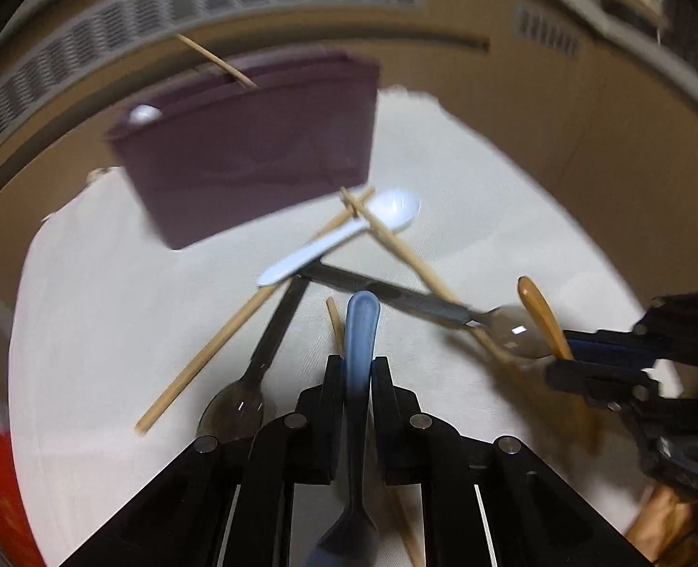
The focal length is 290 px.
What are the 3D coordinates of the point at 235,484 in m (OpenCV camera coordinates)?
(-0.032, 0.055, 0.062)

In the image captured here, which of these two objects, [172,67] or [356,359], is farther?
[172,67]

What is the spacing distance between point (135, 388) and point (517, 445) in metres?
0.20

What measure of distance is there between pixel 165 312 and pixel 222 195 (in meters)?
0.09

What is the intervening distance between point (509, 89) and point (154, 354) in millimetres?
660

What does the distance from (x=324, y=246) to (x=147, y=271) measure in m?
0.14

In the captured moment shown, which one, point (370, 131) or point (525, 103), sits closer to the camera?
point (370, 131)

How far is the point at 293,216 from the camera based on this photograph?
0.715 ft

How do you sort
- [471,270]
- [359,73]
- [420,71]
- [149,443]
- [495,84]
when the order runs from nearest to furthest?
[149,443], [359,73], [471,270], [420,71], [495,84]

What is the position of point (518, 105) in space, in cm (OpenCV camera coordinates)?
(35.4, -37.9, 45.3)

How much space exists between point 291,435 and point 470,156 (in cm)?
31.8

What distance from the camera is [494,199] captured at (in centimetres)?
24.3

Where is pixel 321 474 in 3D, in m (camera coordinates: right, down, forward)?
(-0.007, 0.050, 0.064)

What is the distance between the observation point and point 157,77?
0.21 m

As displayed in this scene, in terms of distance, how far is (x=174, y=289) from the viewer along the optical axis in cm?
17.8

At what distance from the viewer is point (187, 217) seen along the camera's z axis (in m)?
0.18

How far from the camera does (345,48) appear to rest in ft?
0.92

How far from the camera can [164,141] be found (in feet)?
0.44

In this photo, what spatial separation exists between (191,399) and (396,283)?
0.15 m

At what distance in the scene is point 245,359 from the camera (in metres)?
0.15

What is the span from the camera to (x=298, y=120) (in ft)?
0.54

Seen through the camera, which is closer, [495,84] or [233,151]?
[233,151]

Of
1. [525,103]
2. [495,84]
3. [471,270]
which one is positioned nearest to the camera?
[471,270]
